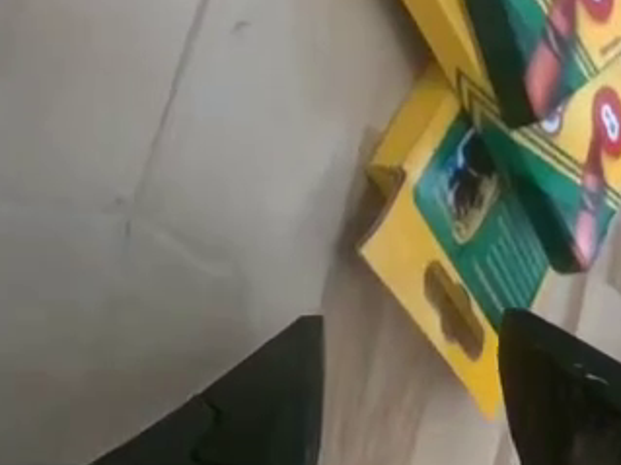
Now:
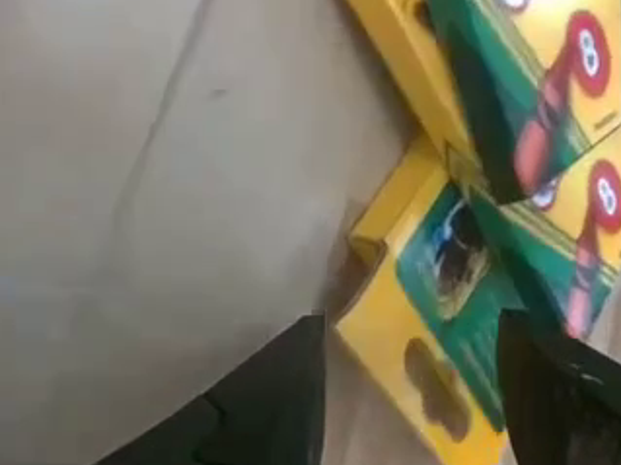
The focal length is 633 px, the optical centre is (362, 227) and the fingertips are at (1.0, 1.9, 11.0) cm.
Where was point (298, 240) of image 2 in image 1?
[319, 169]
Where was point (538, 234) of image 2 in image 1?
[546, 158]
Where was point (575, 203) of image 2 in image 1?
[580, 129]
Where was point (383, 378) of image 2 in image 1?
[404, 299]
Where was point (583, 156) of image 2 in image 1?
[588, 82]
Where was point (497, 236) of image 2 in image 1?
[507, 161]
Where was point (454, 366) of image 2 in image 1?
[468, 289]
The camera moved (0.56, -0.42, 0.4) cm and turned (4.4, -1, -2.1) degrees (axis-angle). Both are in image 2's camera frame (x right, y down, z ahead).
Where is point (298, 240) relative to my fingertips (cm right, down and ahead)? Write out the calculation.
Same point in image 1: (319, 169)
Lens distortion: small
Corrected for the turn = (319, 169) rotated by (-4.4, 1, 2.1) degrees = (331, 216)
Parallax in x = 331 − 298 = 33 px
Pixels from centre = 331 − 362 = -31 px
Depth = (focal length × move right − pixels from centre × move ahead) ÷ parallax = (633 × 0.56 − (-31) × 0.4) ÷ 33 = (354.48 − (-12.4)) ÷ 33 = 366.88 ÷ 33 = 11.1 cm
Right of the camera = (x − centre x) × depth ÷ focal length = (298 − 362) × 11.1 ÷ 633 = -1.1 cm
Down from the camera = (y − centre y) × depth ÷ focal length = (240 − 227) × 11.1 ÷ 633 = 0.2 cm
From the fingertips = (right, down, depth) − fingertips = (-1.1, 0.2, 11.1) − (1.0, 1.9, 11.0) = (-2.1, -1.7, 0.1) cm
If I closed now, would that point be between the fingertips? maybe
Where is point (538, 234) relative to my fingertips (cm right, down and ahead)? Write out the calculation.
Same point in image 1: (546, 158)
Lens distortion: small
Corrected for the turn = (546, 158) rotated by (-4.4, 1, 2.1) degrees = (559, 214)
Parallax in x = 559 − 538 = 21 px
Pixels from centre = 559 − 362 = 197 px
Depth = (focal length × move right − pixels from centre × move ahead) ÷ parallax = (633 × 0.56 − 197 × 0.4) ÷ 21 = (354.48 − 78.8) ÷ 21 = 275.68 ÷ 21 = 13.1 cm
Right of the camera = (x − centre x) × depth ÷ focal length = (538 − 362) × 13.1 ÷ 633 = 3.6 cm
Down from the camera = (y − centre y) × depth ÷ focal length = (234 − 227) × 13.1 ÷ 633 = 0.1 cm
From the fingertips = (right, down, depth) − fingertips = (3.6, 0.1, 13.1) − (1.0, 1.9, 11.0) = (2.6, -1.8, 2.1) cm
If I closed now, would that point be between the fingertips? no
